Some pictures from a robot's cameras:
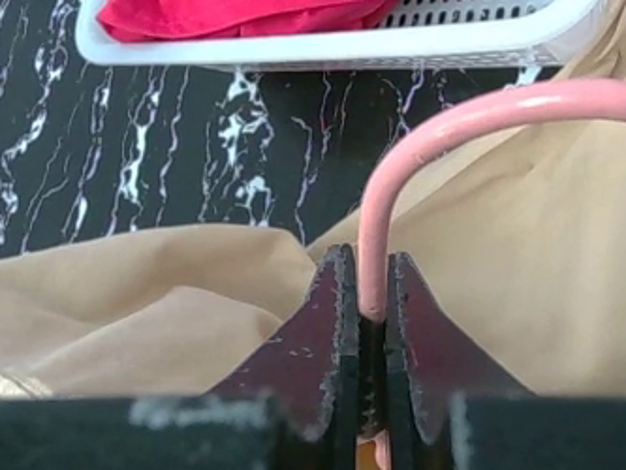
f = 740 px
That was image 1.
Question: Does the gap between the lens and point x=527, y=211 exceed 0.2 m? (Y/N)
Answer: Y.

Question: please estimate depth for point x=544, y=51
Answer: 0.34 m.

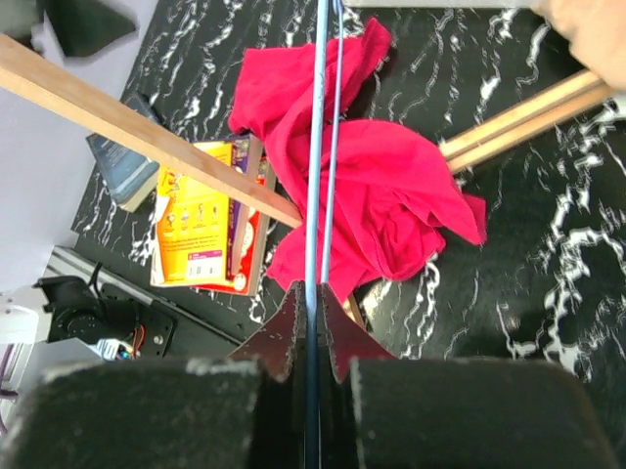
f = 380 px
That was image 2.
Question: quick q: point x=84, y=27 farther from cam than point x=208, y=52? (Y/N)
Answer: N.

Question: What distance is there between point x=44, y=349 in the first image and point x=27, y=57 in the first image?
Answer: 0.56 m.

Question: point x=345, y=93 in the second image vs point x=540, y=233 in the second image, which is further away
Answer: Point x=345, y=93 in the second image.

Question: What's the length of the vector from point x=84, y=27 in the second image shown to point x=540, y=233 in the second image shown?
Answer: 0.44 m.

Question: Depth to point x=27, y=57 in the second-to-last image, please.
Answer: 0.73 m.

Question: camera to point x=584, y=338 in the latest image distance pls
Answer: 0.35 m.

